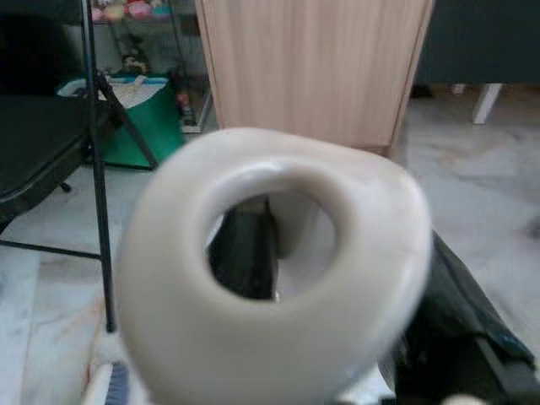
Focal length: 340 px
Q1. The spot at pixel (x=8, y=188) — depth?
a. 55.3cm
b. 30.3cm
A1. a.

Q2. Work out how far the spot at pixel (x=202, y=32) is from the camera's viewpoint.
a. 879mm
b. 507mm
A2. a.

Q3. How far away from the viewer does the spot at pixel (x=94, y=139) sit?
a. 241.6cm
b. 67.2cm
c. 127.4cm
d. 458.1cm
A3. b.

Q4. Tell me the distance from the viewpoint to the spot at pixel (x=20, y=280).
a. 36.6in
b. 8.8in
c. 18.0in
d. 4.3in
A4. a.

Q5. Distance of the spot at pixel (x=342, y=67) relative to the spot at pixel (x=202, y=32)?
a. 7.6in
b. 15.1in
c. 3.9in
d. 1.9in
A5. b.

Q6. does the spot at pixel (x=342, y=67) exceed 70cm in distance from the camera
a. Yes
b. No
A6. a.

